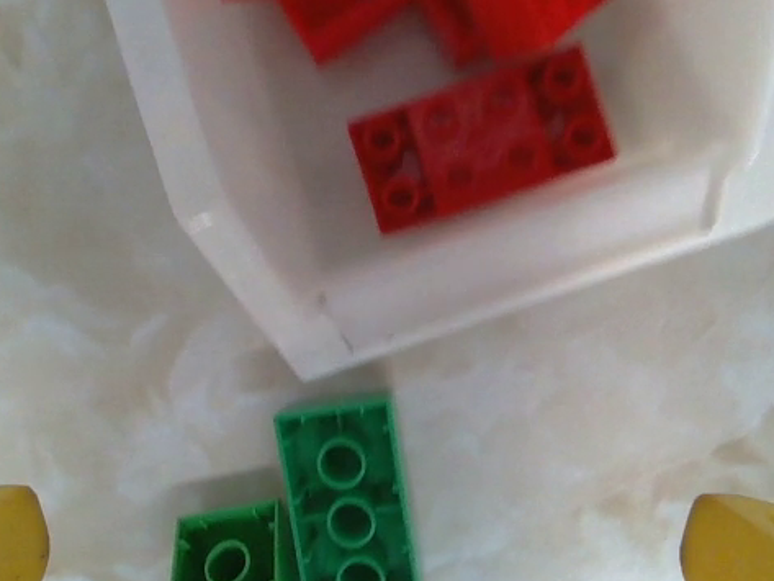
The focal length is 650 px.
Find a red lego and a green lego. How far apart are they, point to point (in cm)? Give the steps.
Red lego: at (496, 136), depth ≈ 16.5 cm
Green lego: at (341, 460), depth ≈ 17.3 cm
Difference across the image ≈ 9.4 cm
Depth difference = 17.3 - 16.5 = 0.8 cm
Distance = sqrt(difference across the image^2 + depth difference^2) = sqrt(9.4^2 + 0.8^2) = 9.4 cm
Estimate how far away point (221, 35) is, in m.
0.16
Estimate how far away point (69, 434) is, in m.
0.20
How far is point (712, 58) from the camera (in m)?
0.13
